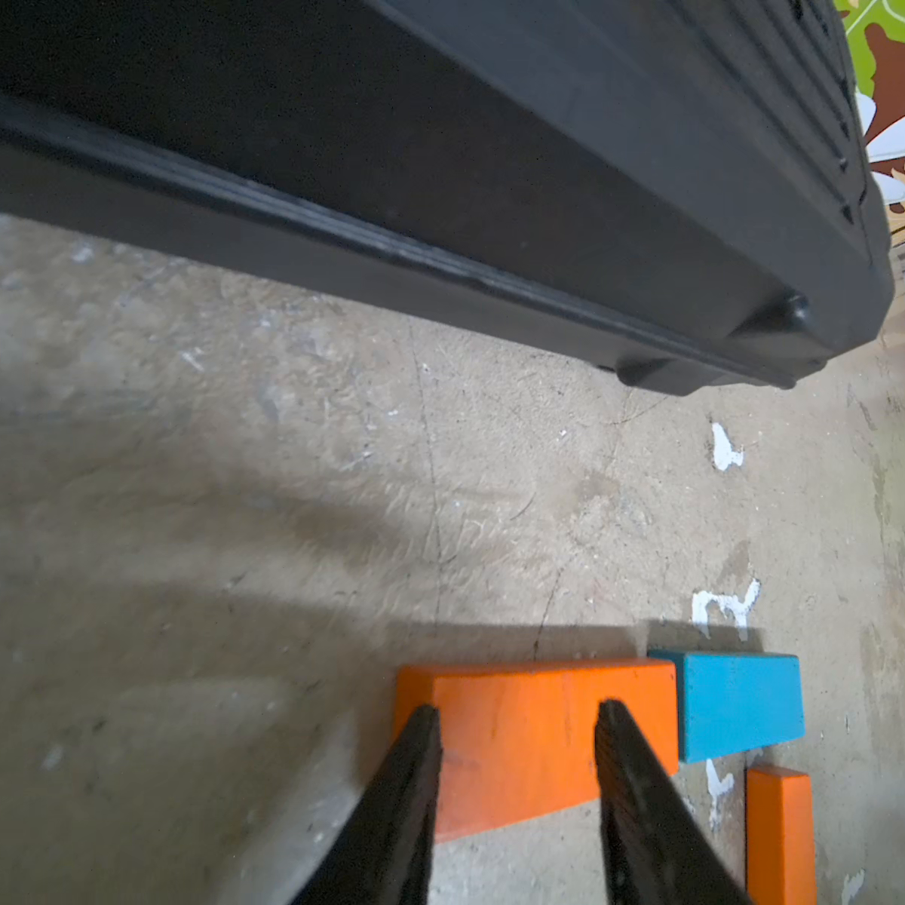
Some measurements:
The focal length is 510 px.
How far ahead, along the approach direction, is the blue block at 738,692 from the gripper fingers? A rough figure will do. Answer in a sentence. The approach depth from the fingertips to the blue block at 738,692 is about 61 millimetres.
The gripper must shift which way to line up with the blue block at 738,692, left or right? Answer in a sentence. The blue block at 738,692 is positioned to the gripper's right.
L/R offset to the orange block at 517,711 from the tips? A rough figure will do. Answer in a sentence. The left/right gap between the gripper fingers and the orange block at 517,711 measures 2 millimetres left.
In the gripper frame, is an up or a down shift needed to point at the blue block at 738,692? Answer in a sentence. In the gripper's own frame, the vertical direction toward the blue block at 738,692 is down.
